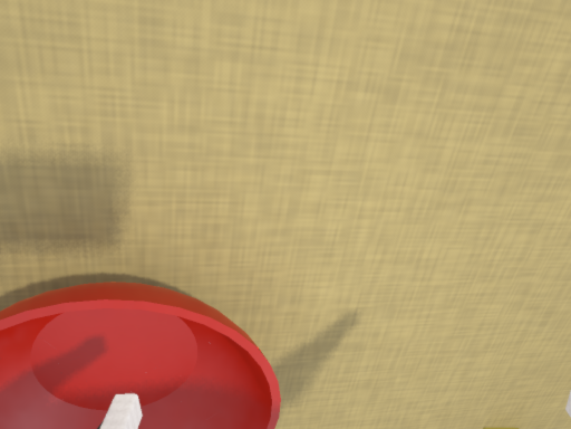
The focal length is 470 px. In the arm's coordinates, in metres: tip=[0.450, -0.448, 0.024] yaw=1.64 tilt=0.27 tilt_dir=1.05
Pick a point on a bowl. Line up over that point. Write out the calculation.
Bowl: at (129, 358)
Spot straight below the gripper: (289, 239)
Gap right in the image: about -0.063 m
Gap up in the image: about -0.039 m
Image right, in the arm's axes = (cos(yaw), sin(yaw)) = (cos(1.64), sin(1.64)) = (-0.069, 0.998)
Image up, in the arm's axes = (-sin(yaw), cos(yaw)) = (-0.998, -0.069)
Move = gap right * image right + gap up * image up = -0.063 * (-0.069, 0.998) + (-0.039) * (-0.998, -0.069) = (0.043, -0.060) m
Goal = tip + move = (0.450, -0.448) + (0.043, -0.060) = (0.493, -0.508) m
Length of the move = sqrt(0.043^2 + (-0.060)^2) = 0.074 m
Already lined up (within 0.02 m)? 0.074 >= 0.02, so no
